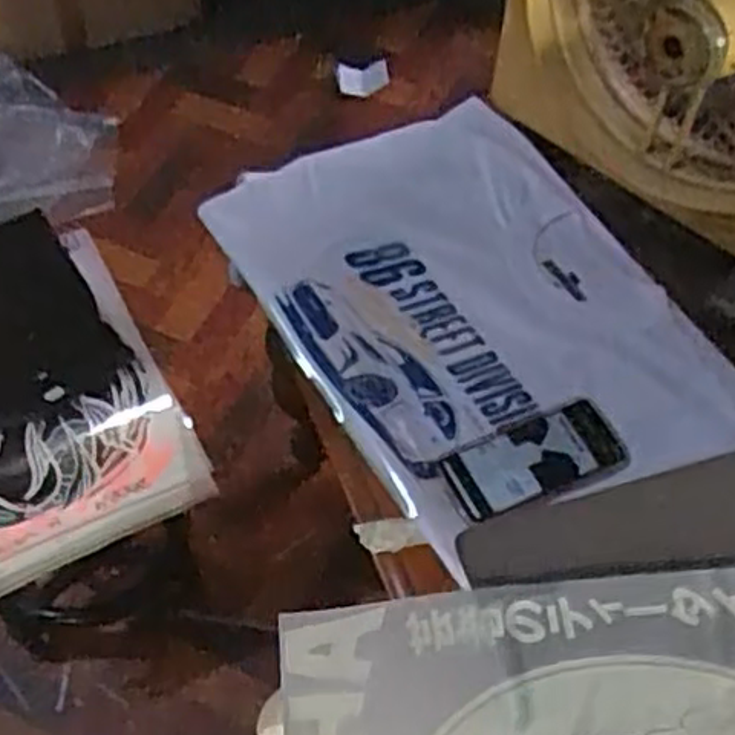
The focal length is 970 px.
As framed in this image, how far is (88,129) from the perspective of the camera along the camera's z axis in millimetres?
2050

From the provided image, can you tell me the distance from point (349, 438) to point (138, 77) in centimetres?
156.7

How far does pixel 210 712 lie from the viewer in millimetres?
1405

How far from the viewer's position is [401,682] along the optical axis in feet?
1.77

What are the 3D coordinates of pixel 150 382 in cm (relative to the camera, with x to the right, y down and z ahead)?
(-24.5, 1.8, 109.0)

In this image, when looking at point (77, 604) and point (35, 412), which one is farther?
point (77, 604)

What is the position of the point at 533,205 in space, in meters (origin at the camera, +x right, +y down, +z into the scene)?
(0.174, -0.166, 1.085)

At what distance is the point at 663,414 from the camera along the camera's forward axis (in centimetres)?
97.9

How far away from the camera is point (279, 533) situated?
152.7 centimetres

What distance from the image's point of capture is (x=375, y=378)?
0.97 meters

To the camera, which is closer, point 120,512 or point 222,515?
point 120,512

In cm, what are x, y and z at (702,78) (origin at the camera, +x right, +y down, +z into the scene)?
(29.0, -24.6, 91.8)

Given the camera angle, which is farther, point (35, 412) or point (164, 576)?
point (164, 576)

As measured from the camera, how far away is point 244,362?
1717 millimetres

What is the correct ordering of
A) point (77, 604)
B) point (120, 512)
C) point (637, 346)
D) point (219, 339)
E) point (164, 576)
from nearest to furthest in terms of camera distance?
1. point (637, 346)
2. point (120, 512)
3. point (77, 604)
4. point (164, 576)
5. point (219, 339)

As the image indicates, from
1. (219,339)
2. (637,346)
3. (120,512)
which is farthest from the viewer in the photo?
(219,339)

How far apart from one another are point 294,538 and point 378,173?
0.64 meters

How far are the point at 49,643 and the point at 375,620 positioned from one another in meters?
1.03

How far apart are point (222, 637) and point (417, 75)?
1212 mm

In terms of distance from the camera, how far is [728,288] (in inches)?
40.97

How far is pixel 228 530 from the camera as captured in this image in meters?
1.52

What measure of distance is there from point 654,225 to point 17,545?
2.585 feet

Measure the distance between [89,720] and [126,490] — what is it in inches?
19.42
